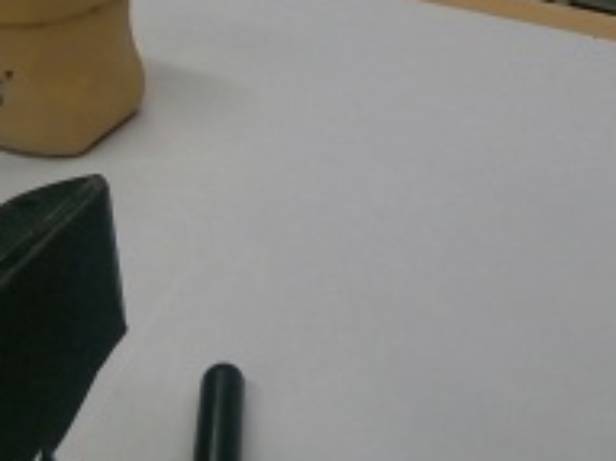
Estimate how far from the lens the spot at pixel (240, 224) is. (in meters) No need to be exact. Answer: 0.26
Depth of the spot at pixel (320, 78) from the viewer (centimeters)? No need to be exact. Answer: 35
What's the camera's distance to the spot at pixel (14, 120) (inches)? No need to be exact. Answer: 11
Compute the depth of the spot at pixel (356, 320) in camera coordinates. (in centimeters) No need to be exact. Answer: 22
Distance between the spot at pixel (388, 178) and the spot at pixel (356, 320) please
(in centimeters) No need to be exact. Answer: 8
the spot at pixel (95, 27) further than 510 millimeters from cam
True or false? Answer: False
